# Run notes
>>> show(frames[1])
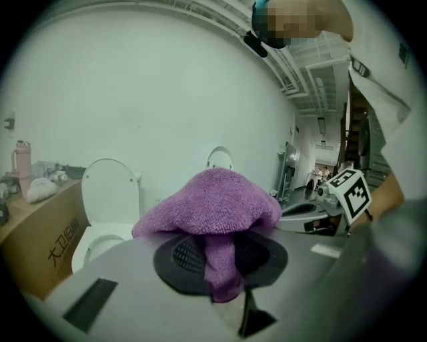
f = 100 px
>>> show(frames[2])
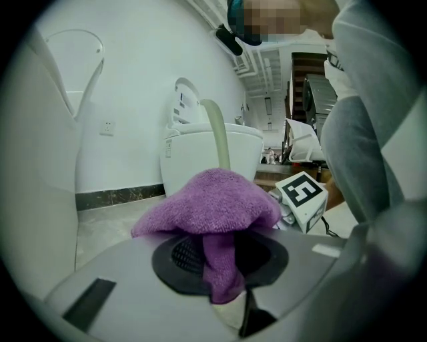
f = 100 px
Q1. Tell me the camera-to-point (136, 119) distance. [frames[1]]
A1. Point (136, 119) sits about 612 millimetres away.

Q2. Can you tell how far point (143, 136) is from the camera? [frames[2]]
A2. 595 millimetres.

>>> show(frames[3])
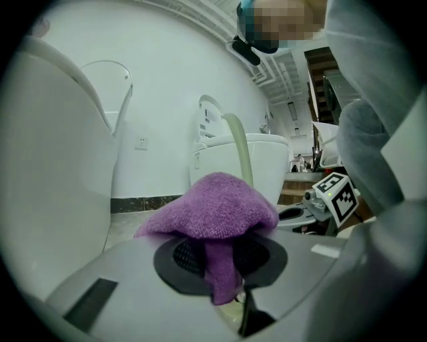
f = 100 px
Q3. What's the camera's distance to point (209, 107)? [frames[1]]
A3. The camera is 887 millimetres from point (209, 107).

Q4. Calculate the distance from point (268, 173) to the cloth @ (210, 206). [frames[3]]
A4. I get 428 millimetres.

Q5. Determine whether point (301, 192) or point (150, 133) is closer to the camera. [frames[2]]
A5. Point (301, 192).

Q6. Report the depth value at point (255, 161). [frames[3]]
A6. 415 millimetres.

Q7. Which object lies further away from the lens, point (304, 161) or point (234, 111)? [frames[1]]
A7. My answer is point (304, 161).

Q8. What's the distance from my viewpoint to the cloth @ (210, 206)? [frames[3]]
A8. About 65 millimetres.

